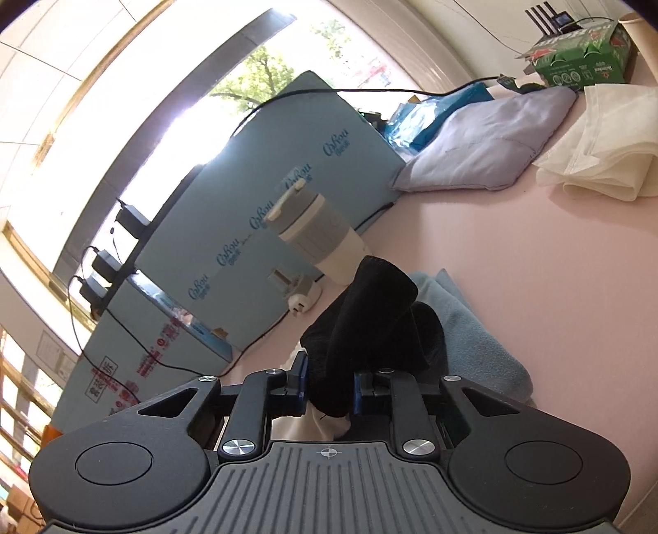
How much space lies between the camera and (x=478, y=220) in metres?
0.299

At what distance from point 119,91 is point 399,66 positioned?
2.589 metres

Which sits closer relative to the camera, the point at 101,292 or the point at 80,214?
the point at 101,292

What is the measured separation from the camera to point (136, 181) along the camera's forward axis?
3.158m

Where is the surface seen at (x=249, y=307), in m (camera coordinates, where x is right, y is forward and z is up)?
(-0.150, 0.556, -0.044)

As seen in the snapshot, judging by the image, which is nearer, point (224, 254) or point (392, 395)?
point (392, 395)

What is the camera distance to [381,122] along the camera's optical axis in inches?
33.58

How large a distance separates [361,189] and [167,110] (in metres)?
3.681

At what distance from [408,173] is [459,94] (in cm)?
24.3

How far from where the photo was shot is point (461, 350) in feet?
0.550

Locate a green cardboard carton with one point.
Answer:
(584,62)

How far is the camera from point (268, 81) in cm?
317.3

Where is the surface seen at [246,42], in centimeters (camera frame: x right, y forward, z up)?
(-105.7, 288.2, 304.6)

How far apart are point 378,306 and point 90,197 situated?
13.508 ft

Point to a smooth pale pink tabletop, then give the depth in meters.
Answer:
[514,263], 0.221 meters

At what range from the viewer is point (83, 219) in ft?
9.038

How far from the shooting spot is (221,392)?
0.288 feet

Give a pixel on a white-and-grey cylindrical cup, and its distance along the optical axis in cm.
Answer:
[317, 234], 38.4 cm

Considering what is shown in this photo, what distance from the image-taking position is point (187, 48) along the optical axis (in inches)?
94.97

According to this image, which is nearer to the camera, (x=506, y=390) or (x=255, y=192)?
(x=506, y=390)
